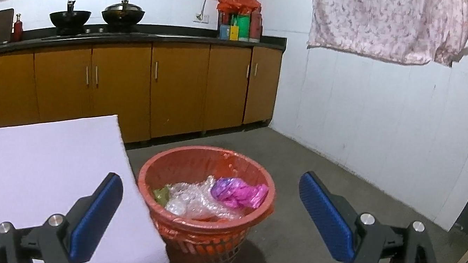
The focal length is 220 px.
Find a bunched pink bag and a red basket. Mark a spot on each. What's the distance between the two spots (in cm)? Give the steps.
Bunched pink bag: at (239, 193), depth ≈ 41.3 cm
Red basket: at (209, 231), depth ≈ 29.9 cm
Gap in the image plane ≈ 6.3 cm
Depth gap = 41.3 - 29.9 = 11.4 cm
Distance = √(gap in the image plane² + depth gap²) = √(6.3² + 11.4²) = 13.0 cm
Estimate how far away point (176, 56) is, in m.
1.361
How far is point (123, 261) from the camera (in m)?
0.215
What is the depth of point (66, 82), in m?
1.051
